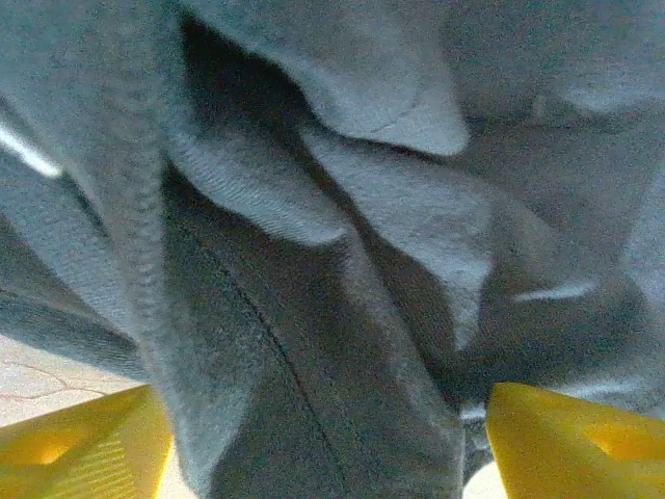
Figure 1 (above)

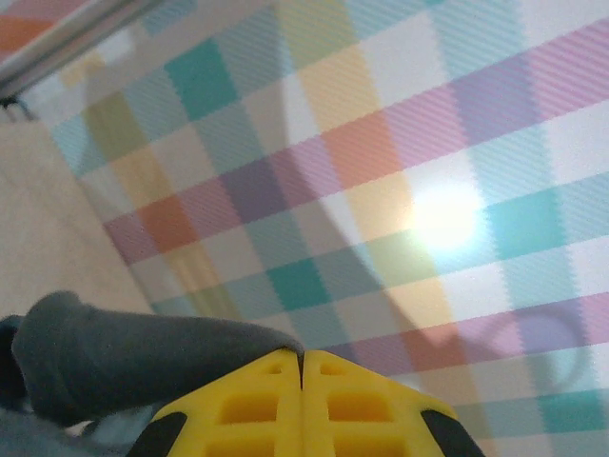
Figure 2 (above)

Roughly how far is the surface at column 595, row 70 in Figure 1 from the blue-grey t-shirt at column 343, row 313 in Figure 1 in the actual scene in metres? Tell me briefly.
Just about 0.070 meters.

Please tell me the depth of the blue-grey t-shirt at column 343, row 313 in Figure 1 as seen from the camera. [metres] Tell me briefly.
The depth is 0.086 meters.

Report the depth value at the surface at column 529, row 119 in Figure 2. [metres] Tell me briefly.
It's roughly 0.457 meters from the lens.

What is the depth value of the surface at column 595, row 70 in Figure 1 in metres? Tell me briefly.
Approximately 0.079 meters.

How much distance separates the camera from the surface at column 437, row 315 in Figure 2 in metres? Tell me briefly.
Estimated at 0.594 meters.

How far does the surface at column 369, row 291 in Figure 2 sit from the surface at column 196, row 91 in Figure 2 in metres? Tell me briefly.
About 0.404 meters.

